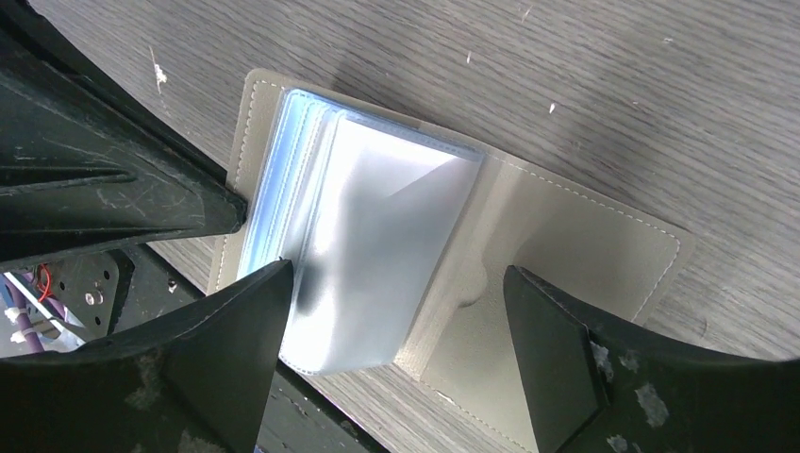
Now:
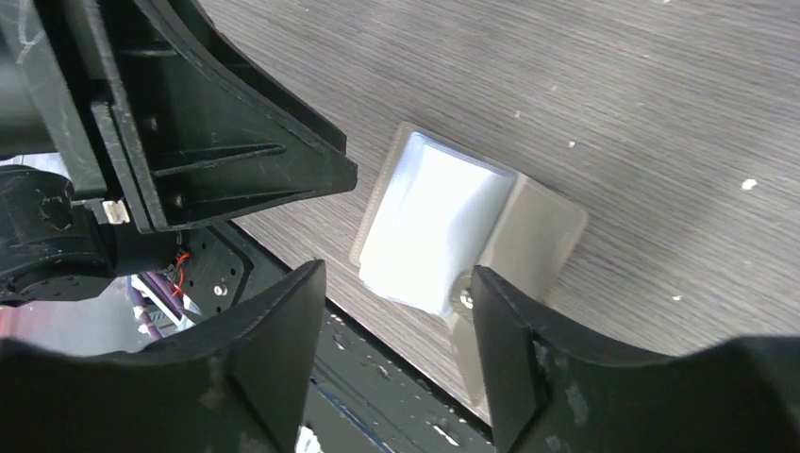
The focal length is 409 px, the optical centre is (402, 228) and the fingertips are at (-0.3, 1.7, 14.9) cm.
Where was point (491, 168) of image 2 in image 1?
[444, 147]
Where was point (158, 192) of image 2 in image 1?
out of view
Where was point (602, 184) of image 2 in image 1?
[599, 174]
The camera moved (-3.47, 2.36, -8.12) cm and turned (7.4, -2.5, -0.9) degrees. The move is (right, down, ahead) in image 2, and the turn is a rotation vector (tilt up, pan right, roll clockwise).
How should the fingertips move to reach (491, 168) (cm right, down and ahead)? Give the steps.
Match in image 1: (444, 147)
Lens distortion: small
With the camera's turn undone = (444, 147) rotated by (-7.4, 2.5, 0.9) degrees = (462, 201)
Shift in y = 201 - 168 = 33 px
Pixels from centre = 201 - 228 = -27 px
Depth = (focal length * move down - pixels from centre * move ahead) / shift = (409 * 2.36 - (-27) * (-8.12)) / 33 = (965.24 - 219.24) / 33 = 746 / 33 = 22.6 cm
Right of the camera = (x - centre x) * depth / focal length = (491 - 402) * 22.6 / 409 = 4.9 cm
Down from the camera = (y - centre y) * depth / focal length = (168 - 228) * 22.6 / 409 = -3.3 cm
From the fingertips = (right, down, depth) - fingertips = (4.9, -3.3, 22.6) - (-0.3, 1.7, 14.9) = (5.2, -5.0, 7.7) cm
Between the fingers? no
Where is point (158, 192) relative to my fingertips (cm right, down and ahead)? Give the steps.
Match in image 1: out of view, so can't triangulate
Depth ≈ 14.5 cm
Right of the camera = (x - centre x) * depth / focal length = (158 - 402) * 14.5 / 409 = -8.7 cm
Down from the camera = (y - centre y) * depth / focal length = (192 - 228) * 14.5 / 409 = -1.3 cm
From the fingertips = (right, down, depth) - fingertips = (-8.7, -1.3, 14.5) - (-0.3, 1.7, 14.9) = (-8.4, -3.0, -0.4) cm
Between the fingers? no
